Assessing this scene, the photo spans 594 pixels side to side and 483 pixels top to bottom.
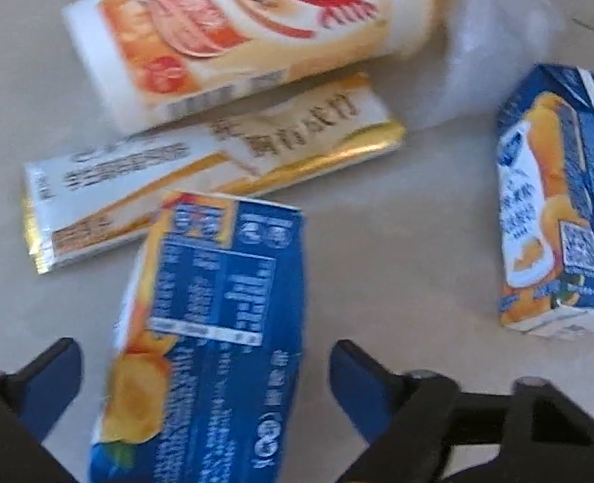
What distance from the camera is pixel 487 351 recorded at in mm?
224

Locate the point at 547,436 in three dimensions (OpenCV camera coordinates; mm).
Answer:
(50, 37, 86)

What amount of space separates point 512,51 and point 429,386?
7.23 inches

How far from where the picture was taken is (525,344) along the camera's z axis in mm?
227

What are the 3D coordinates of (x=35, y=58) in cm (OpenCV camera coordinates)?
(-11.8, -8.5, 20.3)

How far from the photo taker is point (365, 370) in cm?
11.9

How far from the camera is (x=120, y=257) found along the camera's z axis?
203 mm

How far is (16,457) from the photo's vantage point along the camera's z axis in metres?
0.064

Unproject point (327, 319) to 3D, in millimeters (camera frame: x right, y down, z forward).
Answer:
(13, 33, 218)

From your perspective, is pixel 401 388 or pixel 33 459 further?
pixel 401 388

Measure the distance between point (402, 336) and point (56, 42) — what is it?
8.10 inches

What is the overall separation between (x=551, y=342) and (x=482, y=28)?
0.150m

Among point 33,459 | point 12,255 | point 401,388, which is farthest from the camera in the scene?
point 12,255

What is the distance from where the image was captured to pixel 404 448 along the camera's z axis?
3.03 inches

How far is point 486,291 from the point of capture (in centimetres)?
23.1

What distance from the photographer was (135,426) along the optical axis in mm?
123

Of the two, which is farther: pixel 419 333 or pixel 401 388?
pixel 419 333

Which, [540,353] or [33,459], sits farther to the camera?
[540,353]

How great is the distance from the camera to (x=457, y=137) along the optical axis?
0.830ft

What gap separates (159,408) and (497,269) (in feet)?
0.571

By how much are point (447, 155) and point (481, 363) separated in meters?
0.102

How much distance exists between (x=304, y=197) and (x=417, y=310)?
0.236 feet

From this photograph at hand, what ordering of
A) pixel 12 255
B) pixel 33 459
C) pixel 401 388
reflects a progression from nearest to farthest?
pixel 33 459 → pixel 401 388 → pixel 12 255
